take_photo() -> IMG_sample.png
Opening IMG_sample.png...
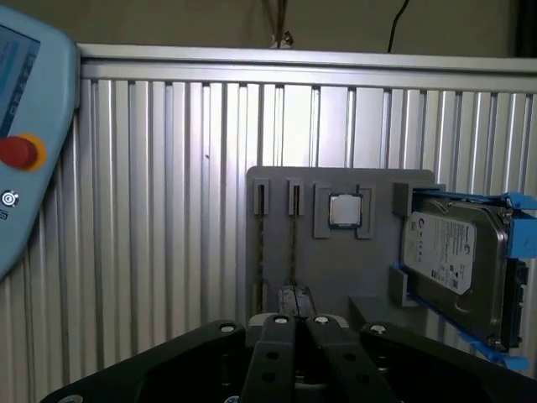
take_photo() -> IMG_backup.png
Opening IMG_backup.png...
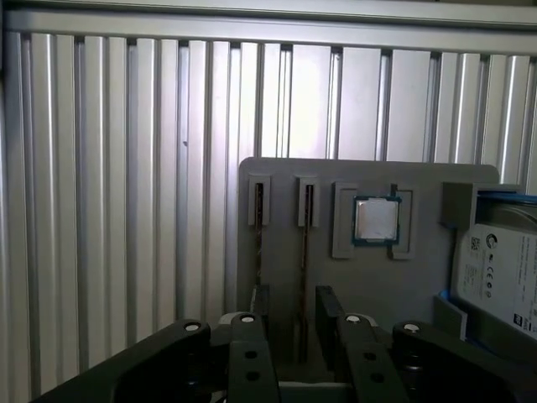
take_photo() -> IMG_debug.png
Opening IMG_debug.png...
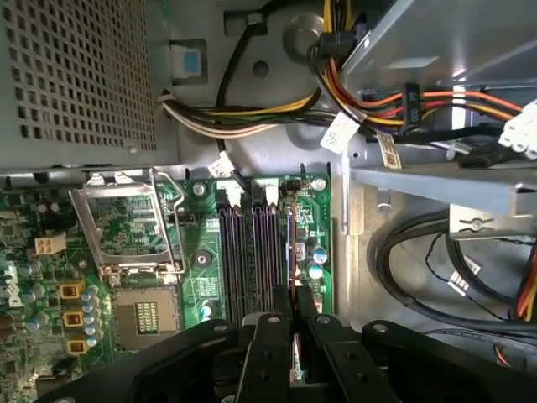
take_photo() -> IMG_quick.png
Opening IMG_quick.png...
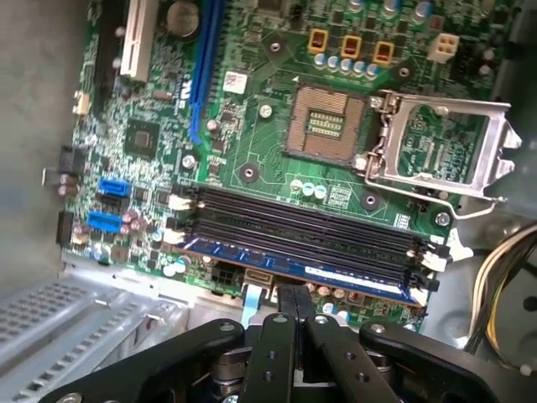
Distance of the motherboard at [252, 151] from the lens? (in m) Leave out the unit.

0.203

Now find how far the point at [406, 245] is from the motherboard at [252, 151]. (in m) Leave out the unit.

0.107

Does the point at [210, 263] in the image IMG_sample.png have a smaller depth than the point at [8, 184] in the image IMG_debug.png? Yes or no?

No

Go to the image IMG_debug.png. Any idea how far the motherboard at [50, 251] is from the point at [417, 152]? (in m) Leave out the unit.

0.230

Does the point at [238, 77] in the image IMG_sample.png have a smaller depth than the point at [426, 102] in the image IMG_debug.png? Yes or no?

No

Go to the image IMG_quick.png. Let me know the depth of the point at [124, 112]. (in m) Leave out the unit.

0.210

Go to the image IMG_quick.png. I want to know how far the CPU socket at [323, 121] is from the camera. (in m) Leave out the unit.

0.195

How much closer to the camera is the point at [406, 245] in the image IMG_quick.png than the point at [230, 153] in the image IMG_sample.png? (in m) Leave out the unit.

0.167

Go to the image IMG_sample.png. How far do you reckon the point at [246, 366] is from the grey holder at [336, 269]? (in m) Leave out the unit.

0.274

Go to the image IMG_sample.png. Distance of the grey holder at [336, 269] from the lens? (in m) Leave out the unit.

0.367

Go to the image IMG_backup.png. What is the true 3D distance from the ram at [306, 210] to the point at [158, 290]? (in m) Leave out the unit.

0.138

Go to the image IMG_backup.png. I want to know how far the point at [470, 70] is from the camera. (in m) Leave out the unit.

0.259

